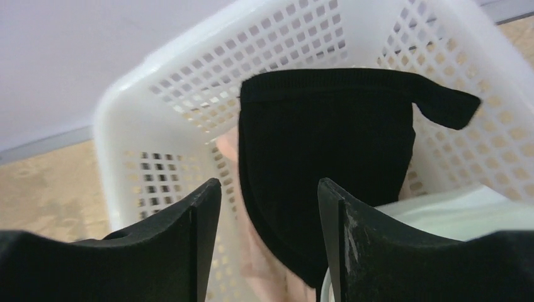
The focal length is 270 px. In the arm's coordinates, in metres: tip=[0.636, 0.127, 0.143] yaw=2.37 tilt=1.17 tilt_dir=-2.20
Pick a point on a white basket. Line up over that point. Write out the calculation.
White basket: at (169, 107)
Going straight down, the gripper lands at: (291, 193)
Offset right in the picture ~ -0.105 m
Offset up in the picture ~ 0.076 m
Picture right, in the arm's axes = (cos(yaw), sin(yaw)) = (cos(2.37), sin(2.37)) = (-0.717, 0.697)
Picture up, in the arm's axes = (-sin(yaw), cos(yaw)) = (-0.697, -0.717)
Move = offset right * picture right + offset up * picture up = -0.105 * (-0.717, 0.697) + 0.076 * (-0.697, -0.717) = (0.022, -0.128) m
New position = tip + move = (0.636, 0.127) + (0.022, -0.128) = (0.658, -0.001) m
Distance to move = sqrt(0.022**2 + (-0.128)**2) = 0.130 m
Already lined up (within 0.02 m)? 0.130 >= 0.02, so no
